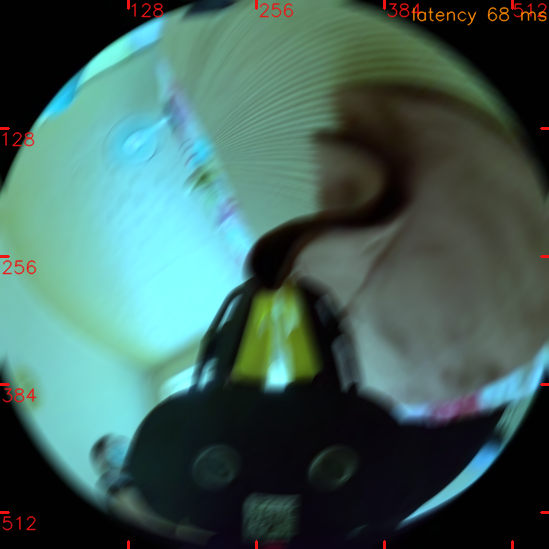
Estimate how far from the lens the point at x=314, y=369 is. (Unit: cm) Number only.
6.0
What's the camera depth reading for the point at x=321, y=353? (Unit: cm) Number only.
6.6
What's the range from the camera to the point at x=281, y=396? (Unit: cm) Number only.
4.6
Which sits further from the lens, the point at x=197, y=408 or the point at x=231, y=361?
point at x=231, y=361
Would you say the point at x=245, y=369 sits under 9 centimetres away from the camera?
Yep.
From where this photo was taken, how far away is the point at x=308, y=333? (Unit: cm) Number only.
7.4
